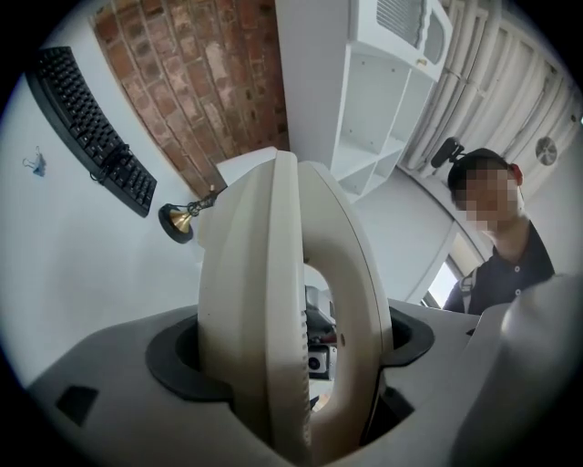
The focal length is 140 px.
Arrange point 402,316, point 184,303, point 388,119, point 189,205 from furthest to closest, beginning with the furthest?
point 388,119, point 189,205, point 184,303, point 402,316

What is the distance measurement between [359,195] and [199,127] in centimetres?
86.1

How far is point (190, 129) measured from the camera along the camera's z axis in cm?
32.2

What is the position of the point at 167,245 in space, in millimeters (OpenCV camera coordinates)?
(-331, 30, 280)

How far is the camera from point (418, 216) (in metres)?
1.113

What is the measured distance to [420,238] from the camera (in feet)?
3.340

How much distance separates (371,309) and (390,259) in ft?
3.812

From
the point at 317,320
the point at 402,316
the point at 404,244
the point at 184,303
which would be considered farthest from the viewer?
the point at 404,244

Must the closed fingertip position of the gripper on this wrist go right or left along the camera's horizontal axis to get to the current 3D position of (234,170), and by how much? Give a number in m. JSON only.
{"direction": "left", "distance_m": 0.166}

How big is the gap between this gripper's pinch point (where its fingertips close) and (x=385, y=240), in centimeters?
119.3

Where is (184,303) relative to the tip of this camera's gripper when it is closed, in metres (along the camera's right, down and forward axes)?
(-0.274, 0.112, 0.148)

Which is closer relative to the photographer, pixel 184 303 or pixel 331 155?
pixel 184 303

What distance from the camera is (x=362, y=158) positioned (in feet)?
1.730

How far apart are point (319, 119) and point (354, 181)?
1.747 feet

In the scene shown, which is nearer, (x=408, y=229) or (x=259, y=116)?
(x=259, y=116)

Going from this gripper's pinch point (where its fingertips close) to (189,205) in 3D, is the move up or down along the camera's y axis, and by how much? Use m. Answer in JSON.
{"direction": "up", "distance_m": 0.136}

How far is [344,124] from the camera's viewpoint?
57.3 centimetres

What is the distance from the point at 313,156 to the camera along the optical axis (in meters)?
0.450

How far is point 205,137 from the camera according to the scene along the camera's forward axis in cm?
37.0

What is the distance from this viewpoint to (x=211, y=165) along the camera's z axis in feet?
1.519

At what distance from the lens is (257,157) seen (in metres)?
0.345

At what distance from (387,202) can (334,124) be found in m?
1.211

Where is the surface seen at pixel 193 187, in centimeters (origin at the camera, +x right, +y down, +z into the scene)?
(-42.0, -19.2, 47.7)

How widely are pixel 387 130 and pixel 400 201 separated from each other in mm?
1048

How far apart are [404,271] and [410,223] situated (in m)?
0.492

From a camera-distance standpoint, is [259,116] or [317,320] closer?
[317,320]

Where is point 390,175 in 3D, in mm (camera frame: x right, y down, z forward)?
(1104, -685, 1364)
